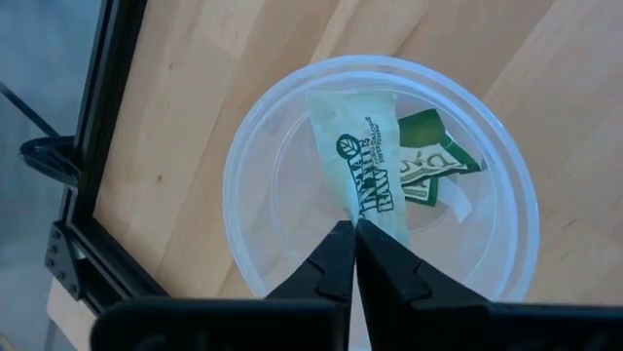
How far from the camera would you say the spot at <484, 285> is?

It's roughly 17.0 cm from the lens.

What's the range from the camera to the spot at <11, 213>?

Close to 214.3 cm.

Depth to the spot at <328, 259>, please.

Close to 7.4 cm.

What's nearer the camera in this picture, the spot at <529, 131> or the spot at <23, 121>?

Closer: the spot at <529, 131>

